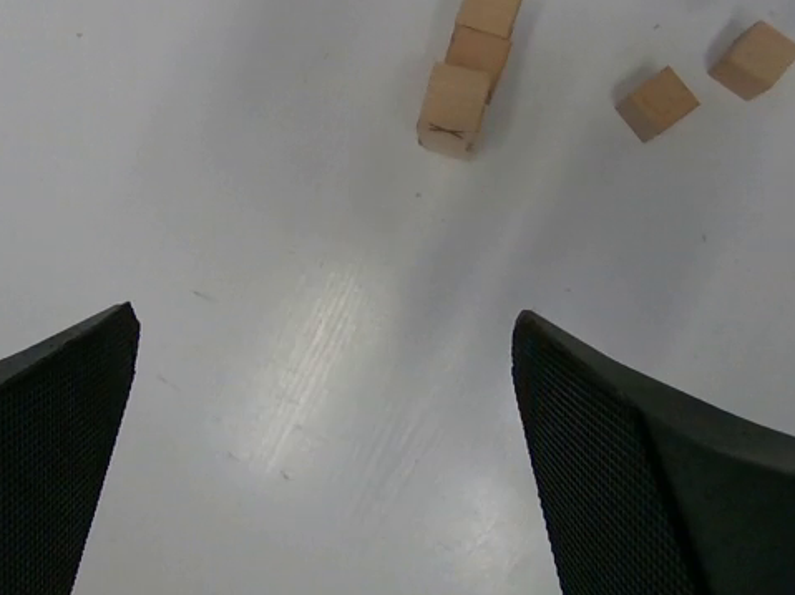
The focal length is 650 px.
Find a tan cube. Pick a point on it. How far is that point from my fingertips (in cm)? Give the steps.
Where the fingertips would meet: pixel (320, 320), depth ~ 14.9 cm
Tan cube: pixel (759, 57), depth ~ 37.3 cm
Ahead = object depth - fingertip depth = 37.3 - 14.9 = 22.4 cm
Right of the fingertips ~ 24.6 cm
Down from the fingertips ~ -12.6 cm
Total distance = sqrt(ahead**2 + right**2 + down**2) = sqrt(22.4**2 + 24.6**2 + (-12.6)**2) = 35.6 cm
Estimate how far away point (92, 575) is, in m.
0.448
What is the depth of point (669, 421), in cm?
8.3
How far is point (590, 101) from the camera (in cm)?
41.4
